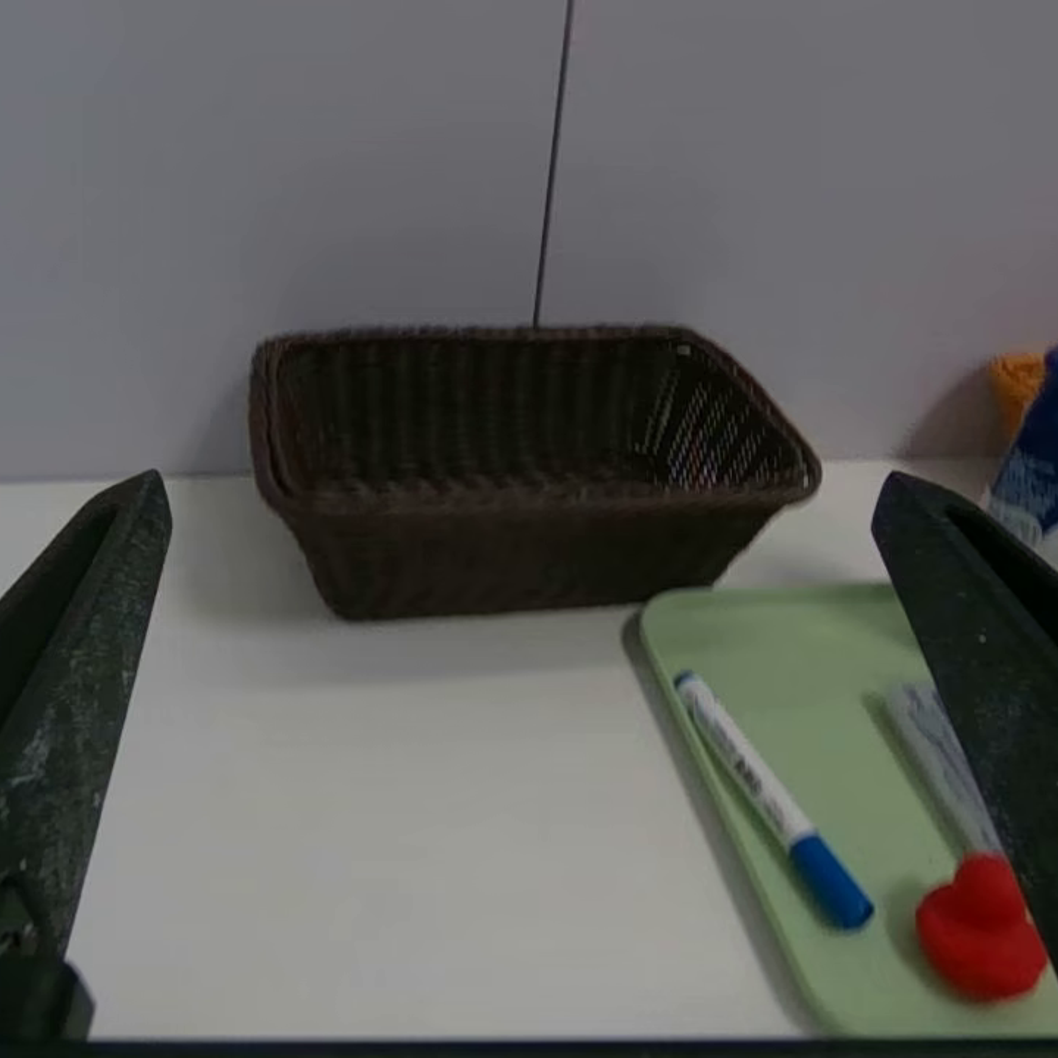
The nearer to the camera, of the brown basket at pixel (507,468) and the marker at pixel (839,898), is the marker.
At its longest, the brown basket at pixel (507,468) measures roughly 29.2 cm.
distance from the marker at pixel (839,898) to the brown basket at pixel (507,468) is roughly 34.3 cm
